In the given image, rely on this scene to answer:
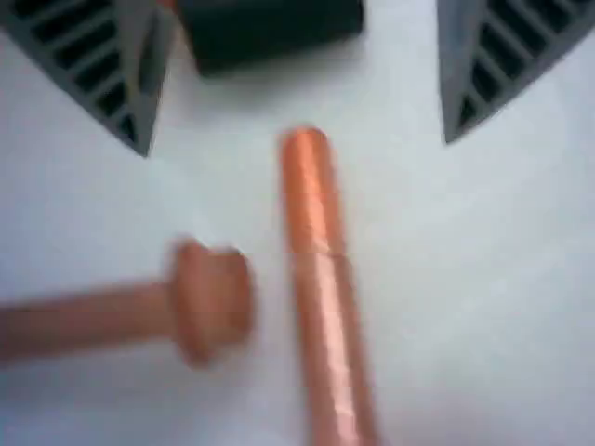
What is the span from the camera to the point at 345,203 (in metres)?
0.158

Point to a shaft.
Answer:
(316, 279)

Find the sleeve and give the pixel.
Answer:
(270,28)
